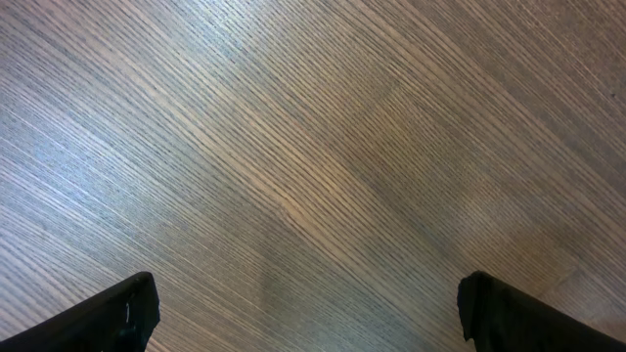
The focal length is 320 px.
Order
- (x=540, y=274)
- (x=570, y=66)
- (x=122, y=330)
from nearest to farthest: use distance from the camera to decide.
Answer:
(x=122, y=330)
(x=570, y=66)
(x=540, y=274)

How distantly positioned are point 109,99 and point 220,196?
0.258ft

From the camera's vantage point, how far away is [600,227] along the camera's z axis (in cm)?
19.0

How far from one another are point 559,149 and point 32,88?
11.47 inches

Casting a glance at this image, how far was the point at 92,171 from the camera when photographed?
0.588 feet

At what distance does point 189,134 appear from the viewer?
0.175 m

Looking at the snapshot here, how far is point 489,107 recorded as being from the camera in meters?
0.172

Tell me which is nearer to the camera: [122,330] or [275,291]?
[122,330]

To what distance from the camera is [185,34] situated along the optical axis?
162 mm

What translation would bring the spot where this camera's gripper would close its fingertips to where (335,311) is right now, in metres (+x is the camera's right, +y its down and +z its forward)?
(0.014, 0.053, 0.108)

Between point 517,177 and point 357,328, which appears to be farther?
point 357,328

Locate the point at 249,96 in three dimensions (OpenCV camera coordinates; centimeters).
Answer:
(-3.5, -4.3, 17.0)

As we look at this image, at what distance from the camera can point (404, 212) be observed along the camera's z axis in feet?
0.612

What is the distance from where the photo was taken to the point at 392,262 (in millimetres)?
194

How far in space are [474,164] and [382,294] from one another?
97mm

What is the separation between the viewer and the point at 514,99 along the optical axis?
0.171 metres

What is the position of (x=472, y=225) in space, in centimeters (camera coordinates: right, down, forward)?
(9.4, 2.9, 18.9)

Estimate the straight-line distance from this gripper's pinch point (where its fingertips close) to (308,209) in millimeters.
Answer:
92

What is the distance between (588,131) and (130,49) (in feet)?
0.828

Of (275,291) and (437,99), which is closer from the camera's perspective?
(437,99)

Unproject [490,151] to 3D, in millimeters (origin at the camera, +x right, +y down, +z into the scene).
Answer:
(99, -14, 178)

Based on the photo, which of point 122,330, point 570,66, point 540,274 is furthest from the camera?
point 540,274

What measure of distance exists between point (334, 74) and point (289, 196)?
0.234 feet

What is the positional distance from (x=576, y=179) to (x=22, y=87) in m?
0.312

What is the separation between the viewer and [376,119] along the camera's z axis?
6.82 inches

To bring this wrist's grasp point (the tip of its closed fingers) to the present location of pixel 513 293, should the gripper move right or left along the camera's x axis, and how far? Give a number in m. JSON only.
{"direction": "right", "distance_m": 0.049}

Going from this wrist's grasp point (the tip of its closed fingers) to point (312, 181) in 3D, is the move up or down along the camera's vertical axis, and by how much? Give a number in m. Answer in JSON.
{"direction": "up", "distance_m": 0.031}
